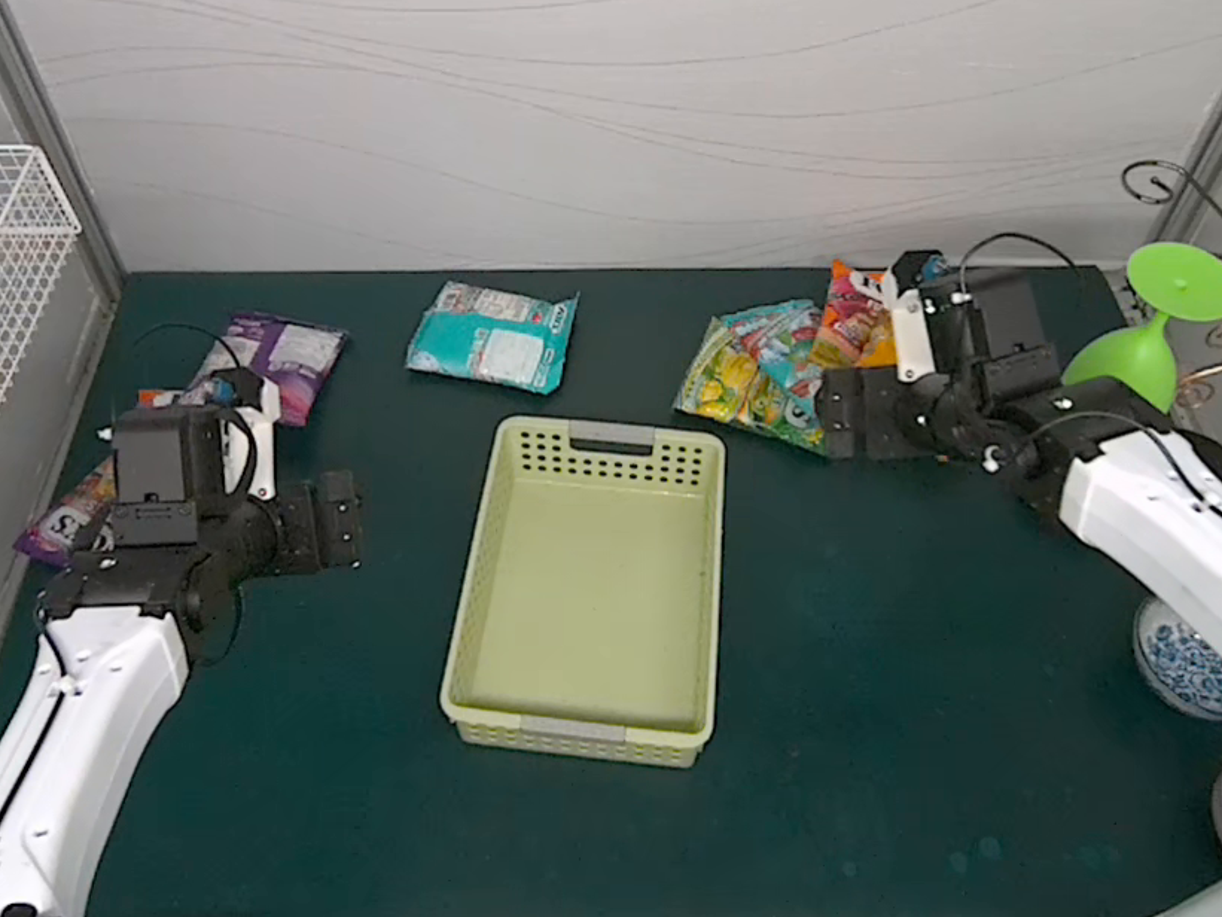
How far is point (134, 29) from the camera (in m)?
1.02
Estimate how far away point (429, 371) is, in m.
1.15
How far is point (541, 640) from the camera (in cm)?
95.2
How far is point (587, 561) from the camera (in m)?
1.03
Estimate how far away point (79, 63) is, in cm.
105.2
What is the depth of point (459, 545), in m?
0.92
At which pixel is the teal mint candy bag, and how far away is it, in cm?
(520, 341), 115.6 cm
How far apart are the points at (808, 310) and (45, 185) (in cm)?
75.2
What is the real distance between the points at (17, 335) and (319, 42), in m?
0.44
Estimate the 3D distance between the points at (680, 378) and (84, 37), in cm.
66.8
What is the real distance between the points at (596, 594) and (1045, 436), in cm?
50.5
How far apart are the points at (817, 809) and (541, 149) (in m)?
0.68
